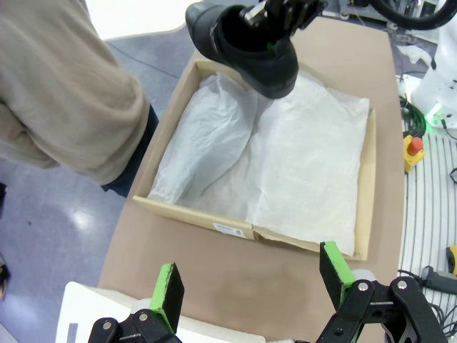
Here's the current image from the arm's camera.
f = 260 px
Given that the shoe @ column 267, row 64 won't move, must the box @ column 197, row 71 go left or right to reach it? right
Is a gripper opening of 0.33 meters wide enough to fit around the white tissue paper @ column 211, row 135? yes
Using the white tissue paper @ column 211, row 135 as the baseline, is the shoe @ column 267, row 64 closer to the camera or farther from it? closer
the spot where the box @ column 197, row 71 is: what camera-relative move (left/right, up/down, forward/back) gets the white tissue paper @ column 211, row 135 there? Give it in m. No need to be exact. left: 0.04 meters, up: 0.16 meters, forward: 0.08 meters
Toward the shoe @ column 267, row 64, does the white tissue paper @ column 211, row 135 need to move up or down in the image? up
